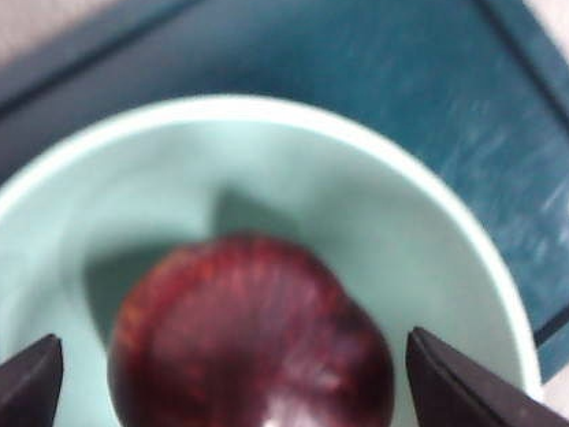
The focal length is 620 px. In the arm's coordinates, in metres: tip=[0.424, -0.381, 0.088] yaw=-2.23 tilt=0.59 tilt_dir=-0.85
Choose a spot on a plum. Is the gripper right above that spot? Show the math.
Plum: at (253, 393)
Going straight down, the gripper lands at: (242, 348)
Offset right in the image ≈ 0.001 m
Offset up in the image ≈ -0.007 m
Image right, in the arm's axes = (cos(yaw), sin(yaw)) = (cos(-2.23), sin(-2.23)) = (-0.612, -0.790)
Image up, in the arm's axes = (-sin(yaw), cos(yaw)) = (0.790, -0.612)
Move = offset right * image right + offset up * image up = 0.001 * (-0.612, -0.790) + (-0.007) * (0.790, -0.612) = (-0.006, 0.003) m
New position = tip + move = (0.424, -0.381) + (-0.006, 0.003) = (0.418, -0.378) m
Distance to move = sqrt((-0.006)^2 + 0.003^2) = 0.007 m
Lined up (within 0.02 m)? 0.007 < 0.02, so yes
